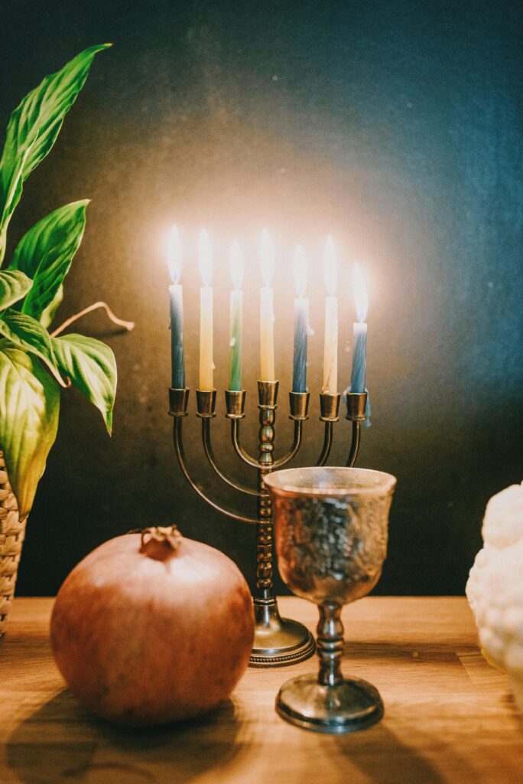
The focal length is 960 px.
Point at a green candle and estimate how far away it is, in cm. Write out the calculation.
Position in the image: (236, 317)
Edge pixels: (235, 389), (236, 241)
Size in pixels = √((236 − 235)² + (389 − 241)²) = 148 px
Actual size ≈ 9.5 cm
Depth = focal length × actual size / size in pixels = 960 × 9.5 / 148 = 61.6 cm
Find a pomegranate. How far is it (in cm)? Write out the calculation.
Position in the image: (153, 628)
Edge pixels: (56, 661), (250, 593)
Size in pixels = √((250 − 56)² + (661 − 593)²) = 206 px
Actual size ≈ 10.9 cm
Depth = focal length × actual size / size in pixels = 960 × 10.9 / 206 = 50.8 cm
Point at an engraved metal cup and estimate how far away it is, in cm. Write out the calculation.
Position in the image: (330, 580)
Edge pixels: (330, 469), (330, 730)
Size in pixels = 730 − 469 = 261 px
Actual size ≈ 14.2 cm
Depth = focal length × actual size / size in pixels = 960 × 14.2 / 261 = 52.2 cm
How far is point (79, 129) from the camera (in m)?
0.69
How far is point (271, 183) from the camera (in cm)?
68.9
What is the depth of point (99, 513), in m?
0.70
